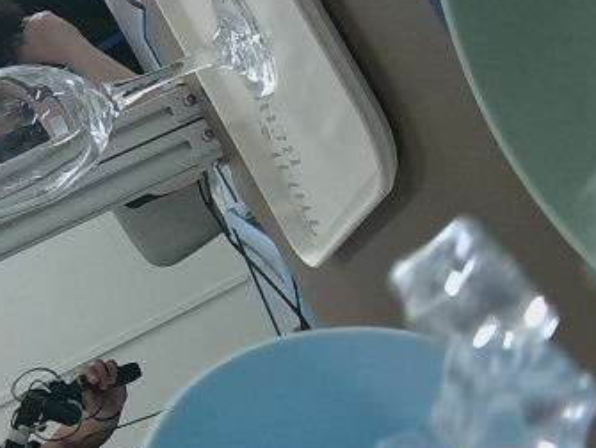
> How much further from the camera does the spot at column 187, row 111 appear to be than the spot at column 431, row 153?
approx. 12.1 in
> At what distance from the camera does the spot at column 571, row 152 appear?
approx. 7.2 in
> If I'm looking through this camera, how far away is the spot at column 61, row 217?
approx. 24.9 in
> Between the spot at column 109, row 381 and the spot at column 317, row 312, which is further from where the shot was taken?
the spot at column 109, row 381
